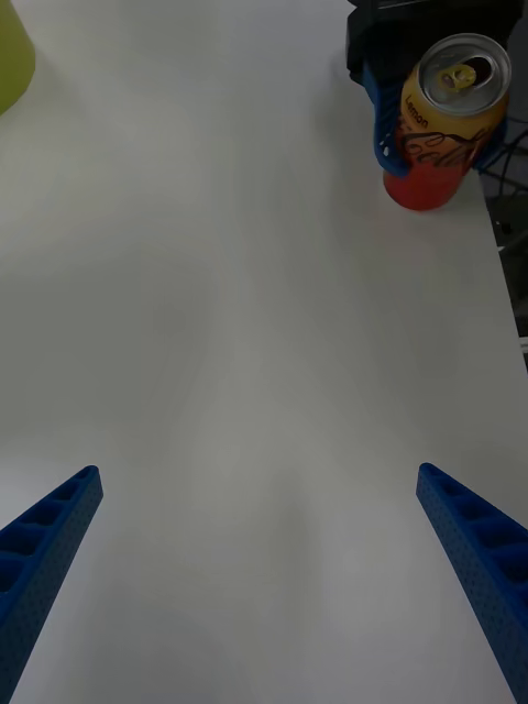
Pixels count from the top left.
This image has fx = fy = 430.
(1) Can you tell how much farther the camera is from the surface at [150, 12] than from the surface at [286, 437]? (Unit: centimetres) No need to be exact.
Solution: 12 cm.
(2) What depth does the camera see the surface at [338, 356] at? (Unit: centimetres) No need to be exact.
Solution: 33 cm.
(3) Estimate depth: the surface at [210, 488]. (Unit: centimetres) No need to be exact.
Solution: 32 cm.
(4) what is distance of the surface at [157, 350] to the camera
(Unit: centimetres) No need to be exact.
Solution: 35 cm.
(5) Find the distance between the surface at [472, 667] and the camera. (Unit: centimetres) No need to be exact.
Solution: 27 cm.
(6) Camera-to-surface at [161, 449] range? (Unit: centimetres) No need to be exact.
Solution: 33 cm.
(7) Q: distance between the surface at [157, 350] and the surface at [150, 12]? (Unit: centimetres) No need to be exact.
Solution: 36 cm.
